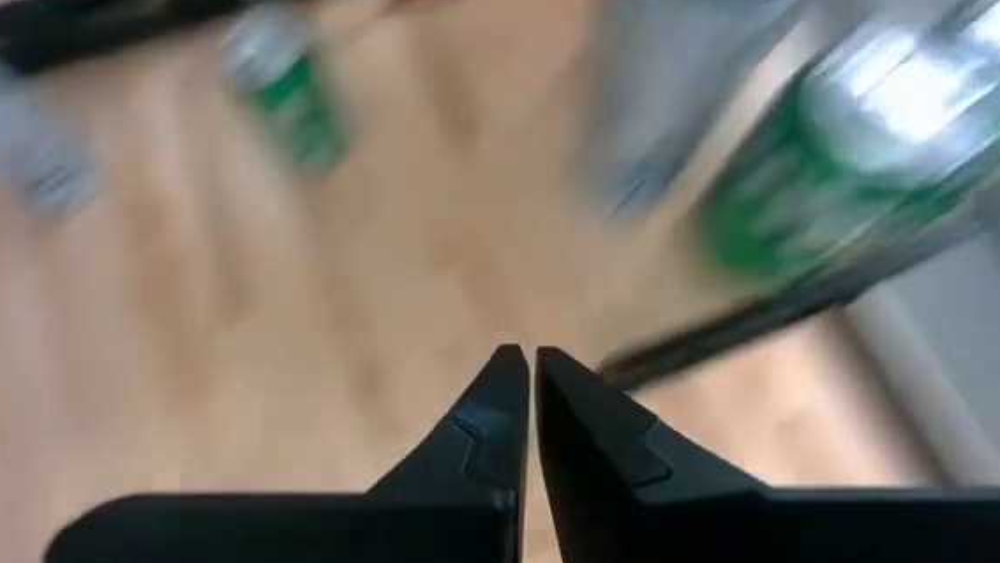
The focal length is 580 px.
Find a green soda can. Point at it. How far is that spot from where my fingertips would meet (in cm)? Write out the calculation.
Where the fingertips would meet: pixel (542, 374), depth ≈ 10.9 cm
Green soda can: pixel (272, 67), depth ≈ 36.2 cm
Ahead = object depth − fingertip depth = 36.2 − 10.9 = 25.3 cm
Right of the fingertips ≈ -14.6 cm
Down from the fingertips ≈ -15.1 cm
Straight-line distance = √(ahead² + right² + down²) = √(25.3² + (-14.6)² + (-15.1)²) = 32.9 cm
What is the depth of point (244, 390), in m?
0.416
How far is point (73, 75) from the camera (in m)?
0.502
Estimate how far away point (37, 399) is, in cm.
41.2
